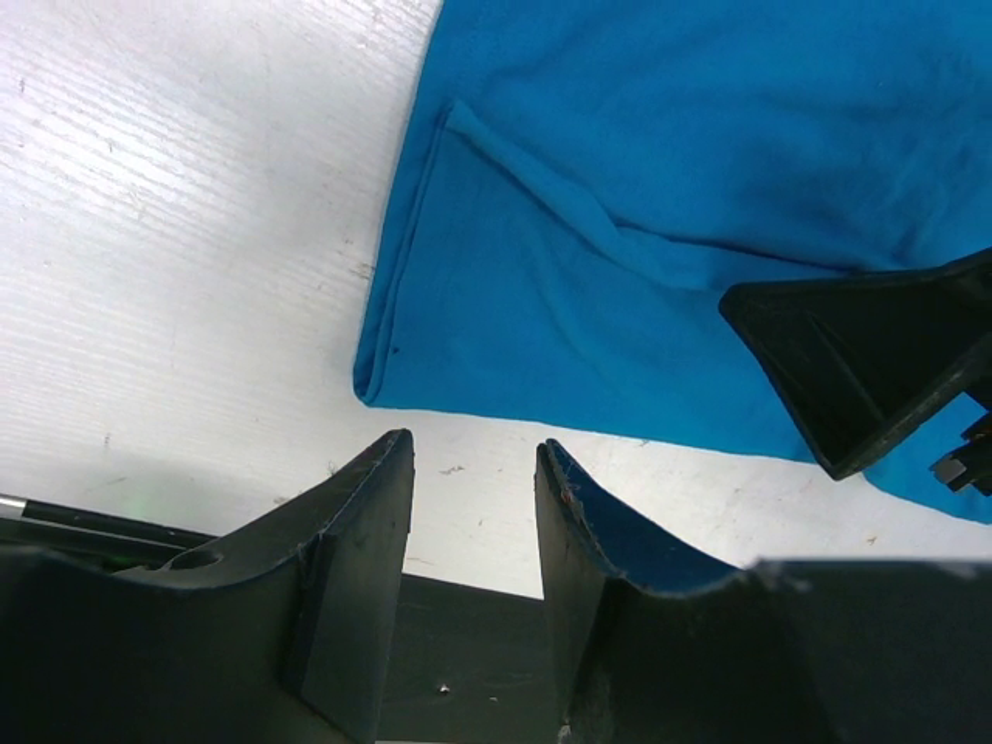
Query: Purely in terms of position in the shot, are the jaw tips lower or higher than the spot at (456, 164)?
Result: lower
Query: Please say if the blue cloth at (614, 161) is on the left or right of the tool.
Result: right
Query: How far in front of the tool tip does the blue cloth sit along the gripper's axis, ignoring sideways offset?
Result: 125 millimeters
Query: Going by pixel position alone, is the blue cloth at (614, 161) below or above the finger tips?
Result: above
